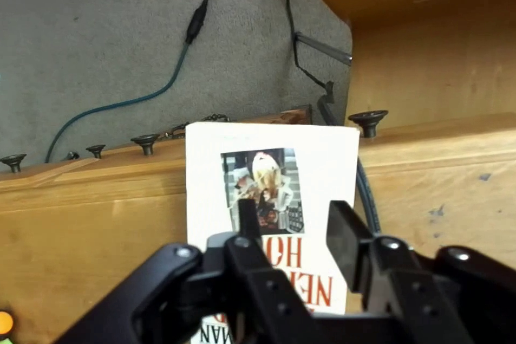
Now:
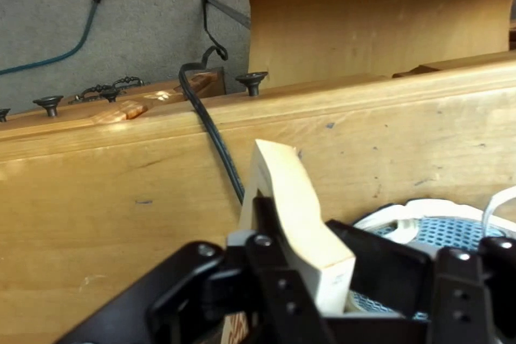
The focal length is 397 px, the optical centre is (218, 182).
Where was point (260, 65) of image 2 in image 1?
[361, 103]
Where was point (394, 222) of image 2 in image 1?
out of view
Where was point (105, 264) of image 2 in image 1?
hidden
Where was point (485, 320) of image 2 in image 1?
on the gripper
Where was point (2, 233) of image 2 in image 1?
[93, 275]
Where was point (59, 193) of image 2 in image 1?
[154, 238]
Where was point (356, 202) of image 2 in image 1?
out of view
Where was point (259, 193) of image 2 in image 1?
moved
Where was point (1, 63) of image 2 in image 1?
[98, 101]
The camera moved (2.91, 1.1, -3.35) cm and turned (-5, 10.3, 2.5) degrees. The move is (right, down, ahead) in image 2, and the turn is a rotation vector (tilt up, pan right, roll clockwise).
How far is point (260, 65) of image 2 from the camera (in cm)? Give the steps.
In image 1: (361, 103)
Lens distortion: small
Without the rotation = (361, 103) rotated by (5, -10.3, -2.5) degrees = (282, 66)
Shift in x = 282 − 260 = 22 px
Pixels from centre = 282 − 218 = 64 px
Depth = (focal length × move right − pixels from centre × move ahead) ÷ shift = (397 × 2.91 − 64 × (-3.35)) ÷ 22 = (1155.27 − (-214.4)) ÷ 22 = 1369.67 ÷ 22 = 62.3 cm
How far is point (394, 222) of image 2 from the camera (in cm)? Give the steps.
In image 1: out of view, so can't triangulate
Estimated depth ≈ 27.4 cm
